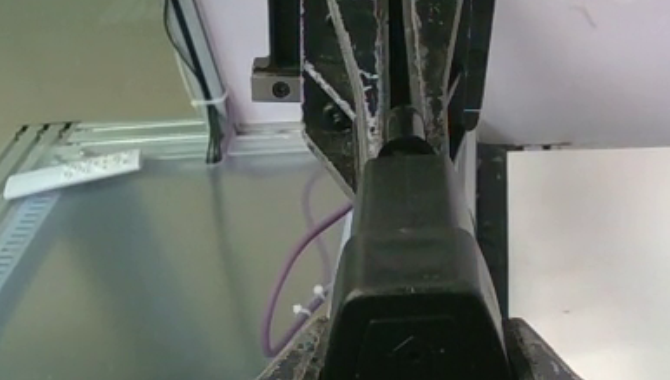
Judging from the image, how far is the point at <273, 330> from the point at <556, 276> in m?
0.254

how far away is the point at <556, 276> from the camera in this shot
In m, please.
0.644

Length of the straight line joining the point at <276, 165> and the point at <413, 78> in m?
0.657

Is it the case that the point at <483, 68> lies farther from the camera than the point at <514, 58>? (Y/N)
N.

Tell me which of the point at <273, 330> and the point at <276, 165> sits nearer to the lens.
point at <273, 330>

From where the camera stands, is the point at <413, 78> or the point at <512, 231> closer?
point at <413, 78>

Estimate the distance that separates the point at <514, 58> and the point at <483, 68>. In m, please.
0.591

